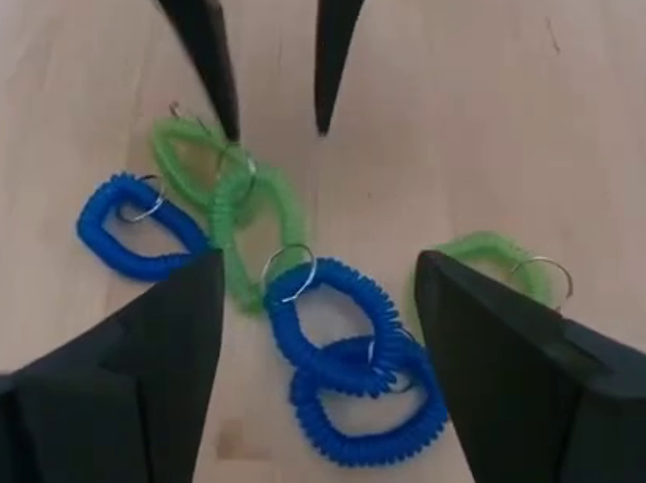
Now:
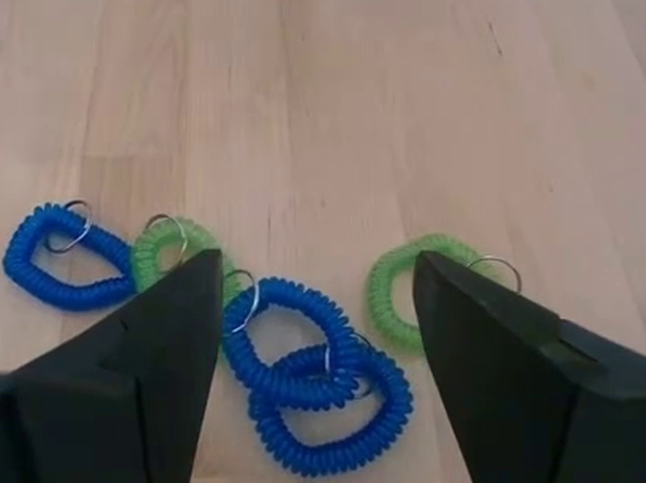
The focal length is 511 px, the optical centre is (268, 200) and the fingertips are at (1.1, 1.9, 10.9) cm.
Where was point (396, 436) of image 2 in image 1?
[437, 433]
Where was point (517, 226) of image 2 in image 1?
[565, 228]
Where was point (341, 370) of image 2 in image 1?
[383, 361]
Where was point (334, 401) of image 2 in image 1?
[371, 392]
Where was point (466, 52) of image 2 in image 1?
[524, 51]
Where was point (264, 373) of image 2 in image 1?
[311, 353]
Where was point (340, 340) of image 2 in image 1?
[386, 332]
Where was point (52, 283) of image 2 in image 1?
[123, 251]
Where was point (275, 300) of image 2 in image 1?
[328, 281]
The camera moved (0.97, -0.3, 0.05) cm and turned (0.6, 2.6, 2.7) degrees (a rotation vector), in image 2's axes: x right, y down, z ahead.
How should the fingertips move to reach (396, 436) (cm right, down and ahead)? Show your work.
In image 1: (437, 433)
Lens distortion: small
With the camera's turn undone = (437, 433) rotated by (-0.6, -2.6, -2.7) degrees = (423, 428)
Parallax in x = 423 - 396 = 27 px
Pixels from centre = 423 - 268 = 155 px
Depth = (focal length × move right - pixels from centre × move ahead) / parallax = (511 × 0.97 - 155 × 0.05) / 27 = (495.67 - 7.75) / 27 = 487.92 / 27 = 18.1 cm
Right of the camera = (x - centre x) × depth / focal length = (396 - 268) × 18.1 / 511 = 4.5 cm
Down from the camera = (y - centre y) × depth / focal length = (436 - 200) × 18.1 / 511 = 8.4 cm
Offset = (right, down, depth) - fingertips = (4.5, 8.4, 18.1) - (1.1, 1.9, 10.9) = (3.4, 6.5, 7.2) cm
Is that point where the fingertips would close? no
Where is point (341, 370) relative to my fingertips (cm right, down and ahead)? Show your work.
In image 1: (383, 361)
Lens distortion: small
With the camera's turn undone = (383, 361) rotated by (-0.6, -2.6, -2.7) degrees = (367, 360)
Parallax in x = 367 - 341 = 26 px
Pixels from centre = 367 - 268 = 99 px
Depth = (focal length × move right - pixels from centre × move ahead) / parallax = (511 × 0.97 - 99 × 0.05) / 26 = (495.67 - 4.95) / 26 = 490.72 / 26 = 18.9 cm
Right of the camera = (x - centre x) × depth / focal length = (341 - 268) × 18.9 / 511 = 2.7 cm
Down from the camera = (y - centre y) × depth / focal length = (370 - 200) × 18.9 / 511 = 6.3 cm
Offset = (right, down, depth) - fingertips = (2.7, 6.3, 18.9) - (1.1, 1.9, 10.9) = (1.6, 4.4, 8.0) cm
Is that point where the fingertips would close? no
